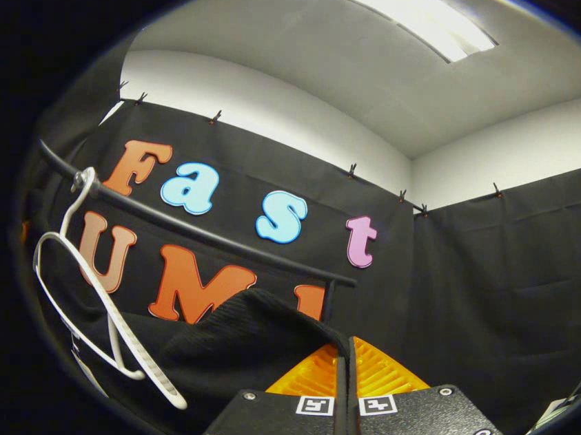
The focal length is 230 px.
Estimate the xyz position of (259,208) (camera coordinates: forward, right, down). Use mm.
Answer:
(956, -136, -46)

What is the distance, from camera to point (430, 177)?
78.82 inches

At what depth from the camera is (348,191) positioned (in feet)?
3.726

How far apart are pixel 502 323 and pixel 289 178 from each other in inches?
50.23

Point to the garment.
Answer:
[244, 337]

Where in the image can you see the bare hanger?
(125, 331)

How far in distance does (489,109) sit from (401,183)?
58.79 inches

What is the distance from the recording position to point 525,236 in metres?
0.599

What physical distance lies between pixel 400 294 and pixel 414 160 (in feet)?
7.129

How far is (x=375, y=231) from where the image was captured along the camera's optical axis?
3.532 ft

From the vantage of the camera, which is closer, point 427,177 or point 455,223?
point 455,223

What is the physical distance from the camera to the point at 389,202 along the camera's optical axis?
3.929ft

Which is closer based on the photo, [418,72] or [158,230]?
[158,230]

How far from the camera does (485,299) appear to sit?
640 millimetres

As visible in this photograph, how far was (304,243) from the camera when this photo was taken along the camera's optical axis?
94.4 cm

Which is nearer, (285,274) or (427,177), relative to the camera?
(285,274)

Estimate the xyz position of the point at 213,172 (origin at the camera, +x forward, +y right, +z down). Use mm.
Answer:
(959, -358, -233)

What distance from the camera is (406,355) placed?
76.5cm

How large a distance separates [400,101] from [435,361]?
8.322 feet
